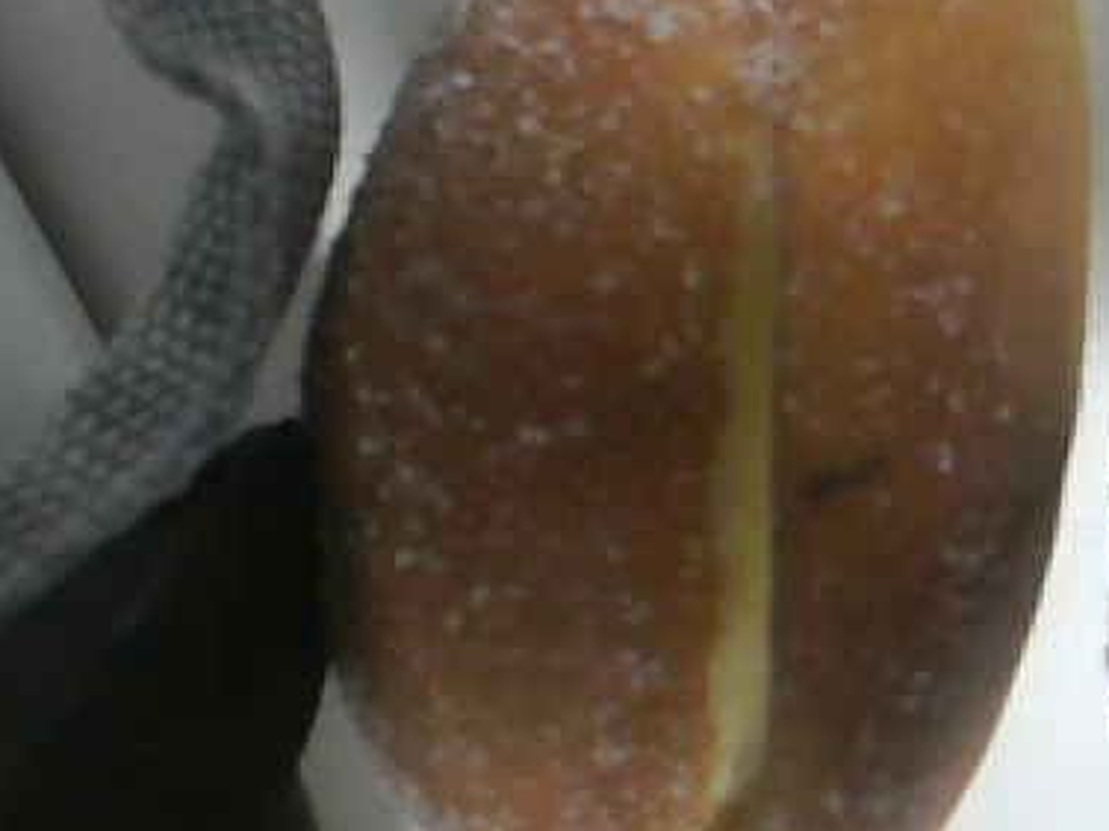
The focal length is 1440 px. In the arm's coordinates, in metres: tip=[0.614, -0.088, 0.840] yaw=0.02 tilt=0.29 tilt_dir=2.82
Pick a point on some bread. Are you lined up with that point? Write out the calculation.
Bread: at (697, 366)
Where the gripper would land: (718, 520)
Error right in the image ≈ 0.002 m
Error up in the image ≈ 0.022 m
Image right, in the arm's axes = (cos(yaw), sin(yaw)) = (cos(0.02), sin(0.02)) = (1.000, 0.020)
Image up, in the arm's axes = (-sin(yaw), cos(yaw)) = (-0.020, 1.000)
Move = error right × image right + error up × image up = 0.002 × (1.000, 0.020) + 0.022 × (-0.020, 1.000) = (0.002, 0.022) m
Target = tip + move = (0.614, -0.088) + (0.002, 0.022) = (0.616, -0.066) m
Length of the move = √(0.002² + 0.022²) = 0.022 m
Lined up (within 0.02 m)? 0.022 ≥ 0.02, so no
